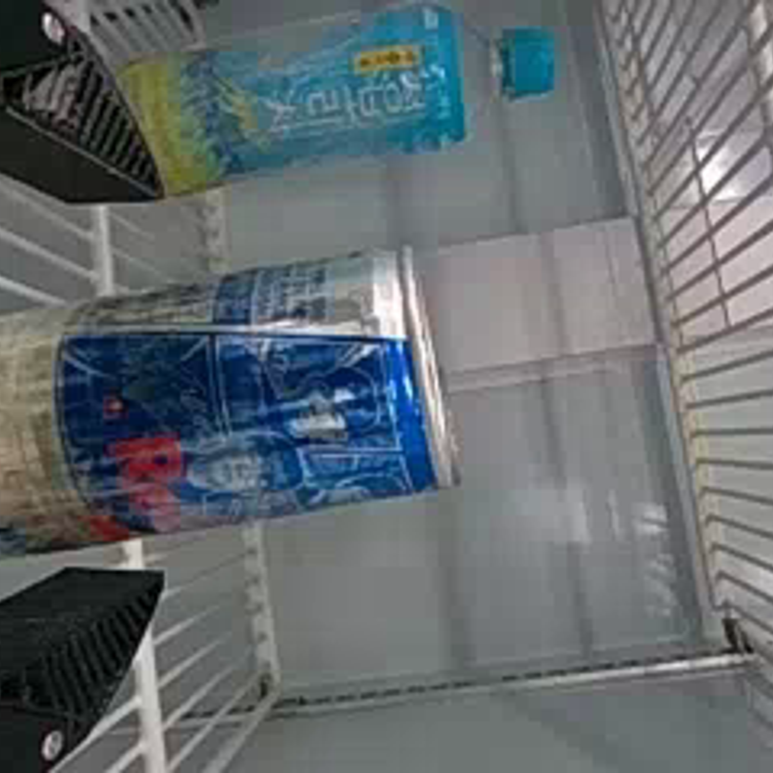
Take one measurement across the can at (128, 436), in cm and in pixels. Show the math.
Real span ≈ 4.8 cm
Edges: (106, 302), (144, 533)
Span in the image = √((144 − 106)² + (533 − 302)²) = 234 px
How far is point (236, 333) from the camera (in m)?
0.132
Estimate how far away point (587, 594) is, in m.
0.443
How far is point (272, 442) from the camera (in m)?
0.130
